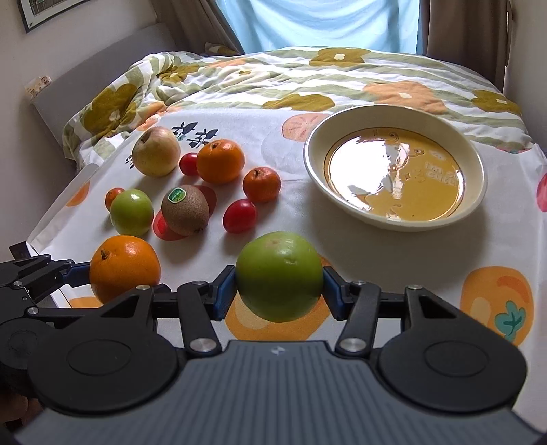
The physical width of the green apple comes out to 1.7 inches.
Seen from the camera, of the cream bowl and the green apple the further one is the cream bowl.
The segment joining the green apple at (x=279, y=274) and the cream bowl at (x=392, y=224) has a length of 4.4 inches.
